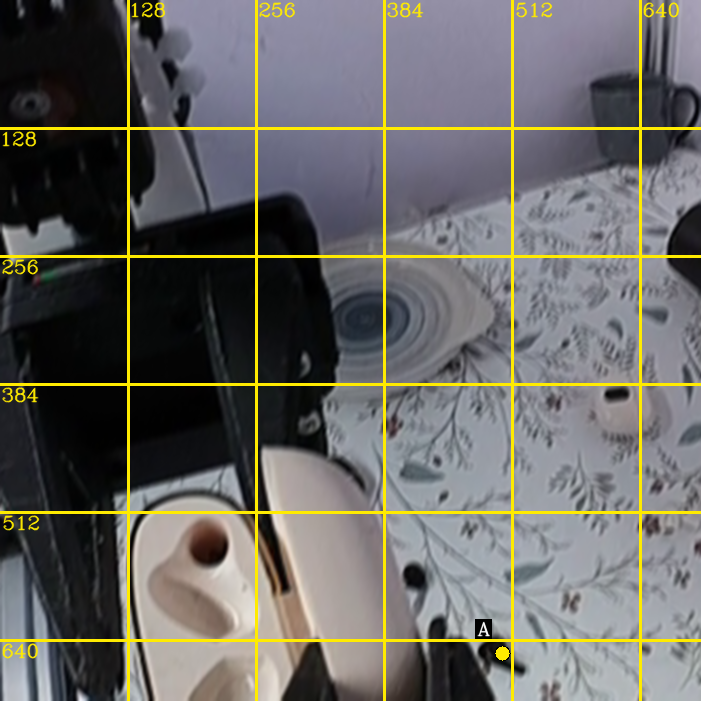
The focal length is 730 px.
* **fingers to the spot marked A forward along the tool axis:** 20.6 cm
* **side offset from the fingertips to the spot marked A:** 7.4 cm right
